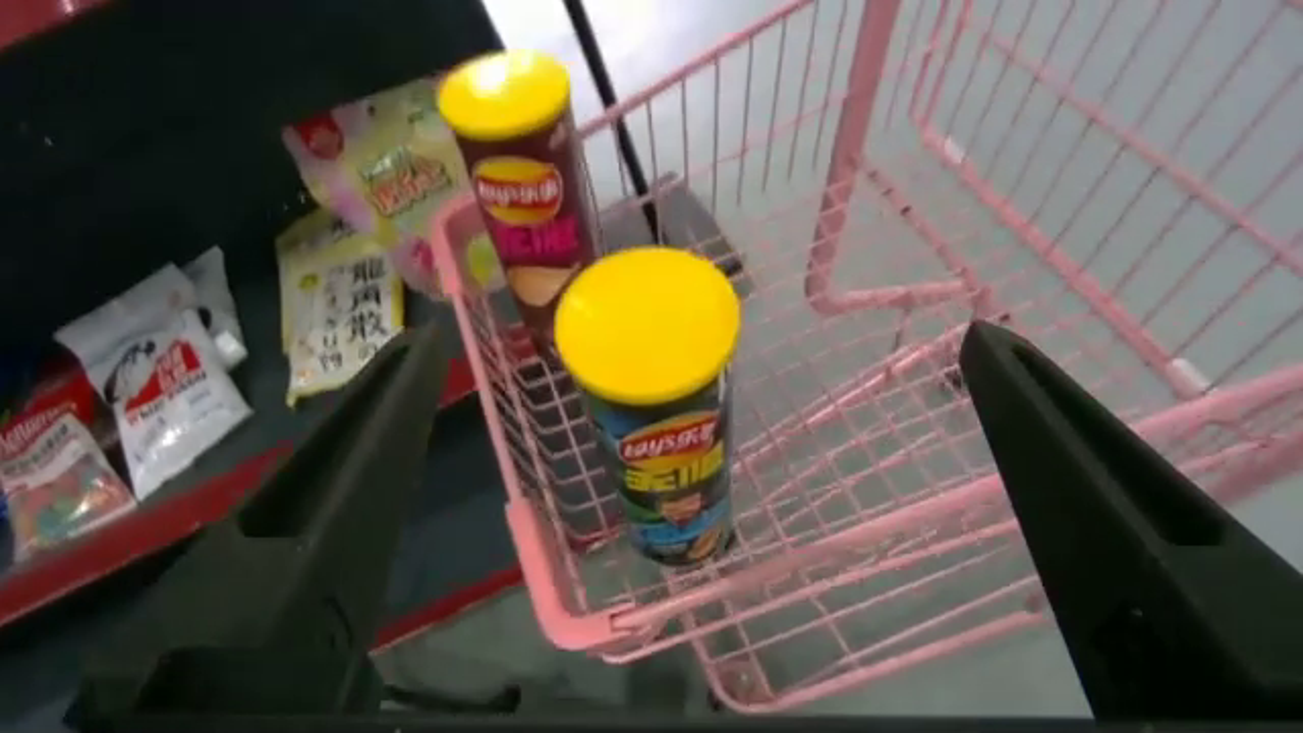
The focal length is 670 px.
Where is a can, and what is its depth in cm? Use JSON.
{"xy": [503, 92], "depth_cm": 33.9}
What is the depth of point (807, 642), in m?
0.903
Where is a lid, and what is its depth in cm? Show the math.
Location: (648, 308)
Edges: (556, 325), (740, 325)
Apparent span = 740 - 556 = 184 px
True span: about 6.6 cm
Depth = focal length * true span / apparent span = 670 * 6.6 / 184 = 24.0 cm
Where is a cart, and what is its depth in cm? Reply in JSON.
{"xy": [1006, 161], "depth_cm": 122.6}
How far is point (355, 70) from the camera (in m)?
0.703
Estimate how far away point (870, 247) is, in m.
1.203
